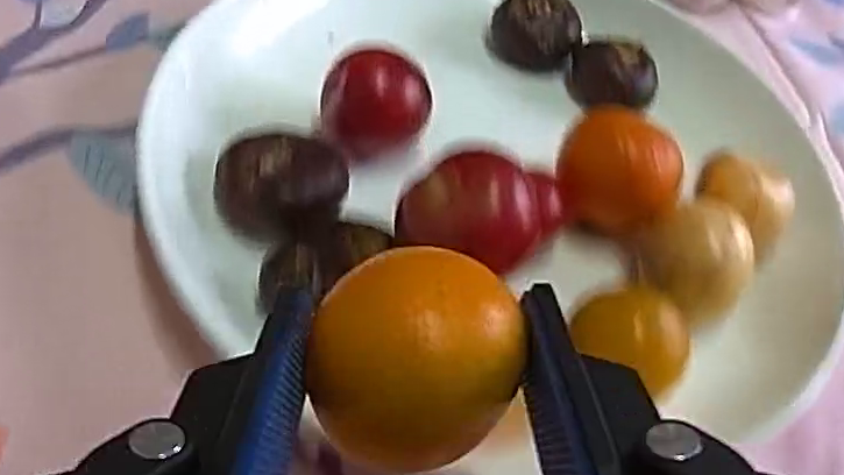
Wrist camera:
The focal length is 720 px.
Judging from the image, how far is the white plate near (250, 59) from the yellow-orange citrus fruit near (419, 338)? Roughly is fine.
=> 7 inches
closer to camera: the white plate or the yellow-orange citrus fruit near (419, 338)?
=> The yellow-orange citrus fruit
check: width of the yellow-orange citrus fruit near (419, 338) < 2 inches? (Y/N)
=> Y
